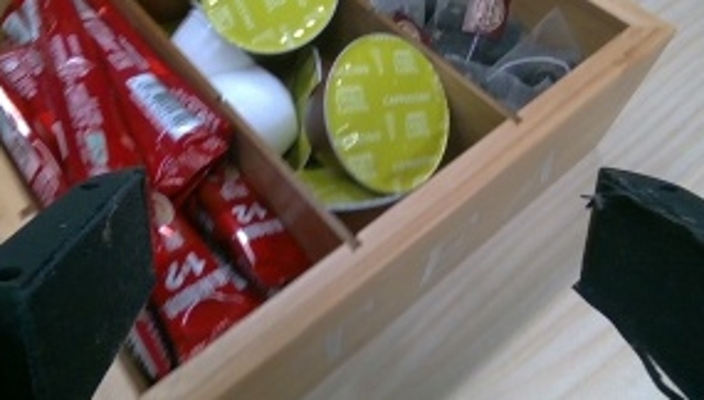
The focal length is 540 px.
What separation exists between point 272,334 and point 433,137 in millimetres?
91

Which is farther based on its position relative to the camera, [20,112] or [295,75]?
[295,75]

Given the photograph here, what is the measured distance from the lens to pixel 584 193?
9.89 inches

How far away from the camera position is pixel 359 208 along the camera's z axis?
185 millimetres

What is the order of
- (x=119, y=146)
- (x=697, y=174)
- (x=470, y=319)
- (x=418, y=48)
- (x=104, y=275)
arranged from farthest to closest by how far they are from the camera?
(x=697, y=174) > (x=470, y=319) > (x=418, y=48) > (x=119, y=146) > (x=104, y=275)

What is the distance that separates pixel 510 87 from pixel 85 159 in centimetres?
16.0

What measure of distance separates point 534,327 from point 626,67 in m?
0.10

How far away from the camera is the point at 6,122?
17.4 centimetres

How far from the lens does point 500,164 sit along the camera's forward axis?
0.554 ft

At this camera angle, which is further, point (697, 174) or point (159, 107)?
point (697, 174)

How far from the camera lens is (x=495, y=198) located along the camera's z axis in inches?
7.49

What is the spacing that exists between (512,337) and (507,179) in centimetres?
7.1

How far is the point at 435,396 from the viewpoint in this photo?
0.20 meters

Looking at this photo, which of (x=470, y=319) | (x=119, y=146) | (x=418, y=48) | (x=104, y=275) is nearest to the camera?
(x=104, y=275)

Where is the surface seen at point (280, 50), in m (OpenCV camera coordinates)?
(-0.028, -0.057, 0.201)

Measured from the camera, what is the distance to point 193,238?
16.8 cm

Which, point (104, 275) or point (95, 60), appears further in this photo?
point (95, 60)

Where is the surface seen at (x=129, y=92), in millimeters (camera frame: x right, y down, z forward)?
(-80, -38, 186)

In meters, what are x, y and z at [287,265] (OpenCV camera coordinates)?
(-0.023, 0.023, 0.189)

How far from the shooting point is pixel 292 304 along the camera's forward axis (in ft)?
0.47

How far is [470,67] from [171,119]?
0.398 ft

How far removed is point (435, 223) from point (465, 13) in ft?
0.38

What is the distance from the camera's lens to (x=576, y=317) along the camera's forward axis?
0.22 m
